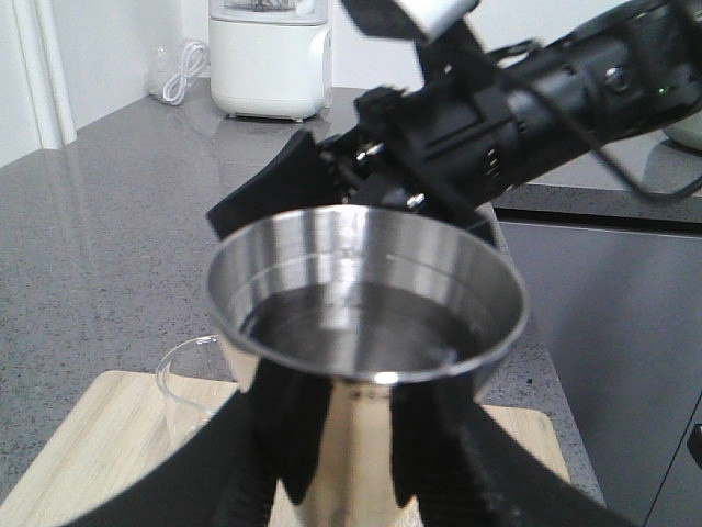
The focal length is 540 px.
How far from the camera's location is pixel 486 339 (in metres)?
0.095

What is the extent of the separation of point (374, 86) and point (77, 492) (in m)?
1.055

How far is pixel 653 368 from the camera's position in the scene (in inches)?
33.93

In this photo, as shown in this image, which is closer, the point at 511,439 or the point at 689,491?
the point at 511,439

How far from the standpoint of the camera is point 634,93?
0.251m

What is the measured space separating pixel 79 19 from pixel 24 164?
249 millimetres

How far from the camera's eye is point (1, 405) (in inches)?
12.62

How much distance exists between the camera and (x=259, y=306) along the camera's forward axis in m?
0.101

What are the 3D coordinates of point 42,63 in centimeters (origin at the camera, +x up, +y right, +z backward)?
(22.6, -39.2, -69.3)

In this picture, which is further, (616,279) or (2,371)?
(616,279)

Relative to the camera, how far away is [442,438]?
7.8 cm

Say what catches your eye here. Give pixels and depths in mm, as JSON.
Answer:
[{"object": "steel jigger", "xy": [366, 296], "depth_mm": 112}, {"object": "white appliance", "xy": [269, 62], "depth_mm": 844}]

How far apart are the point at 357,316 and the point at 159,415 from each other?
0.233 metres

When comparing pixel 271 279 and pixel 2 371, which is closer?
pixel 271 279

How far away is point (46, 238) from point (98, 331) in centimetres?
16.6

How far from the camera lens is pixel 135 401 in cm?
30.9

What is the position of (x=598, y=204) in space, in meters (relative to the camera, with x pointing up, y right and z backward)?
(0.050, 0.333, -0.735)

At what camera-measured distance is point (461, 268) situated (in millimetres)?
103
